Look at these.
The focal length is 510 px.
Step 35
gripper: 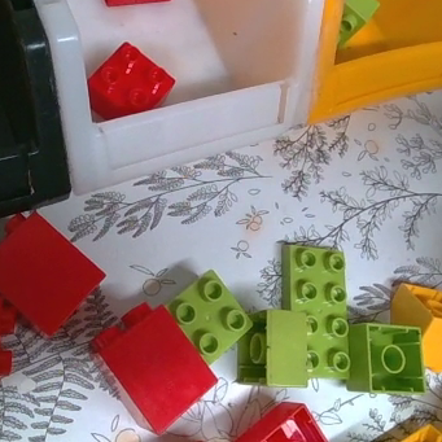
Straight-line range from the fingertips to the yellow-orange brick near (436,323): 7.6 inches.
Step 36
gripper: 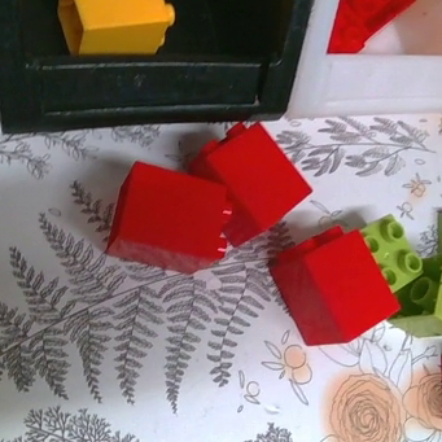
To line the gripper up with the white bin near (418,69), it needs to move 4.2 inches to the right.
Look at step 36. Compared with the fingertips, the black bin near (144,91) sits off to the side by 0.8 inches to the left.
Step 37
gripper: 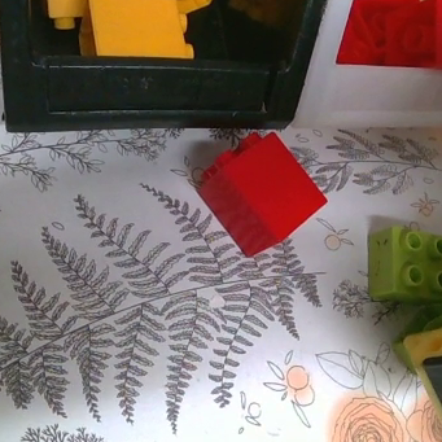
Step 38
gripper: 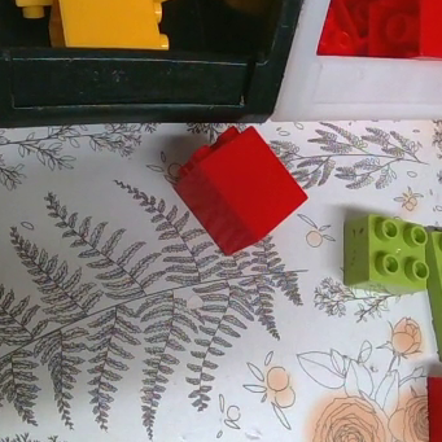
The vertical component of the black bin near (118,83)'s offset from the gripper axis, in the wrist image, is 1.2 inches up.
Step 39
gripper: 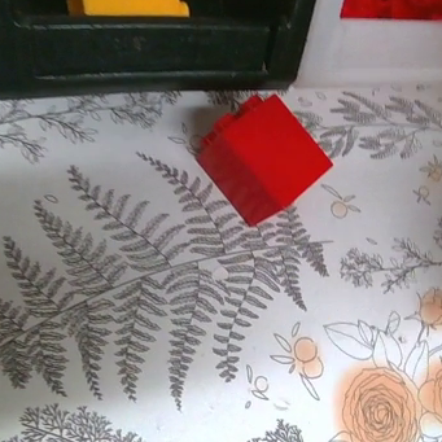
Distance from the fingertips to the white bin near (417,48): 7.5 inches.
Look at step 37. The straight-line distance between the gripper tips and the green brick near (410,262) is 6.8 inches.
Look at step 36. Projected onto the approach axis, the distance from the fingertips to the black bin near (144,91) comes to 5.1 inches.
